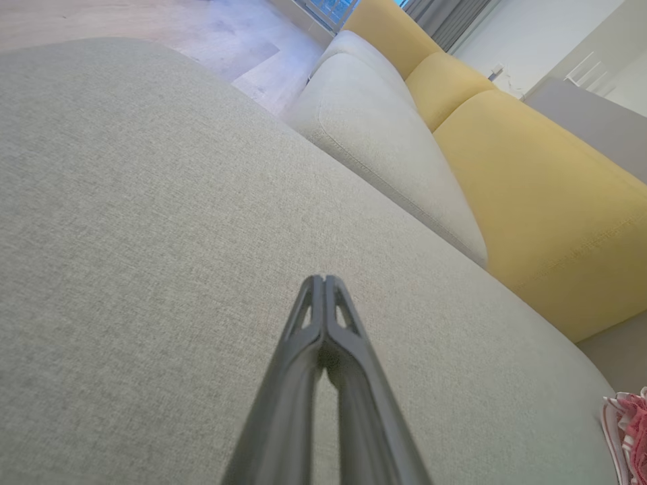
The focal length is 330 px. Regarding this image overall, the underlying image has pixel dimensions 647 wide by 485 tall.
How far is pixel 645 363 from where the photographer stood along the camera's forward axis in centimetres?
72.5

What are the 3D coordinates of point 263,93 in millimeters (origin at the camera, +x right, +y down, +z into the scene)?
(-276, -692, 1549)

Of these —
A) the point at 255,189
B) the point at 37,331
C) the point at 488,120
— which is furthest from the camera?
the point at 488,120

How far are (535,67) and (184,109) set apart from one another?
218.7 cm

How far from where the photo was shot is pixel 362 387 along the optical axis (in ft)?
0.212

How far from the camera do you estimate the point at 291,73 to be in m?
2.063

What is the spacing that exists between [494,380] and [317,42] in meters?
3.694

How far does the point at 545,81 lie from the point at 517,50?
0.568m

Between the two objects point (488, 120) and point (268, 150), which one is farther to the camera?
point (488, 120)

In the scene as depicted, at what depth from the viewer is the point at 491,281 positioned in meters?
0.522

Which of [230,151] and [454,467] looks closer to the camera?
[454,467]

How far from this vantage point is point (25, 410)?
0.115 meters

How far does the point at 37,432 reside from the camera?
11.3 centimetres

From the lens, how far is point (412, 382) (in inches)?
9.50

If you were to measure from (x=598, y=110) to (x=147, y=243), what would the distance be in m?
1.728

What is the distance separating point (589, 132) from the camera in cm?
128.6

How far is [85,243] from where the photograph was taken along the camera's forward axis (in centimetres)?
16.4

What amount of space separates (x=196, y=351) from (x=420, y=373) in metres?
0.172

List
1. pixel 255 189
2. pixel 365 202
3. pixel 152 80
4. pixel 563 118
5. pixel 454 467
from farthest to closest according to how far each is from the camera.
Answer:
pixel 563 118
pixel 365 202
pixel 152 80
pixel 255 189
pixel 454 467

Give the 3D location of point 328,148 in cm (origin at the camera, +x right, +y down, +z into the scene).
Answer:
(1.0, -18.3, 65.1)

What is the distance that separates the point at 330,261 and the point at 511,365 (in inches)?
9.78

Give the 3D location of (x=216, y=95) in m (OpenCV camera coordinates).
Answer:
(-0.118, -0.161, 0.365)
